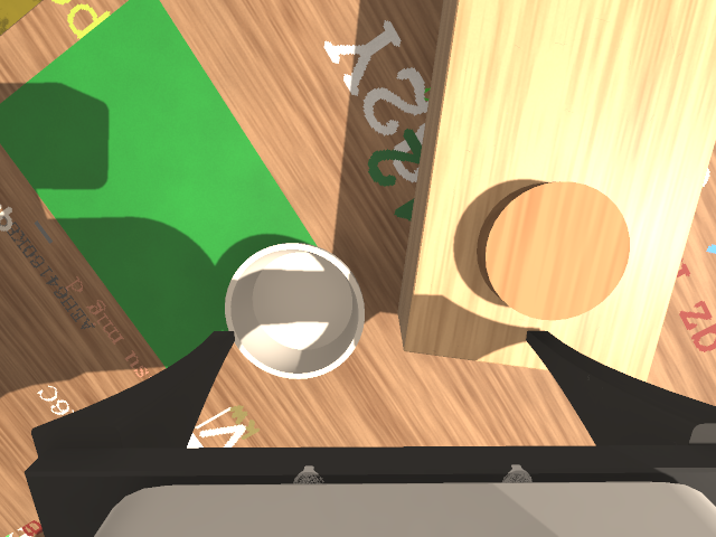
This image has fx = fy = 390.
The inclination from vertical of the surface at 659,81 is 90 degrees.
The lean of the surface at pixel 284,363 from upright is 10 degrees.
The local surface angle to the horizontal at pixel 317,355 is 73 degrees.
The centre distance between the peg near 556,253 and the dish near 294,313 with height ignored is 4 inches.
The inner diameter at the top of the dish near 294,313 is 2 inches.
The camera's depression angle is 79 degrees.
